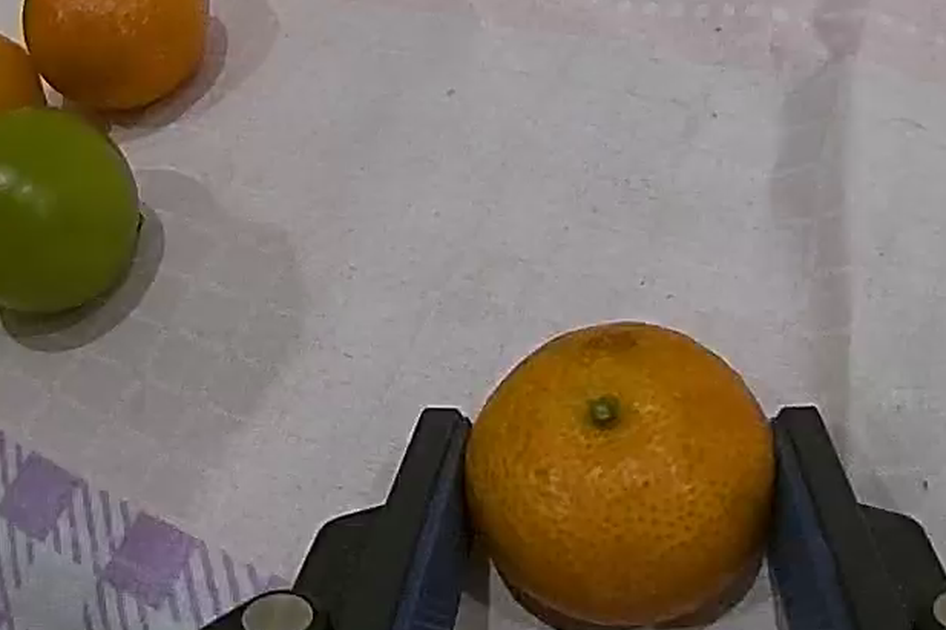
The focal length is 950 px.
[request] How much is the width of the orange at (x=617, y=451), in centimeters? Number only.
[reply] 3.5
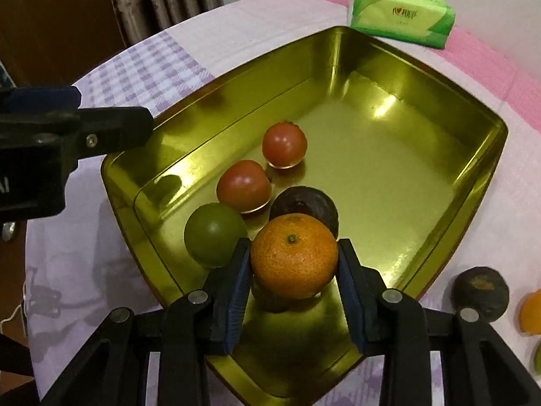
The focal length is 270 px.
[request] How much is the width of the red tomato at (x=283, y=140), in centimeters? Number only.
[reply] 2.9
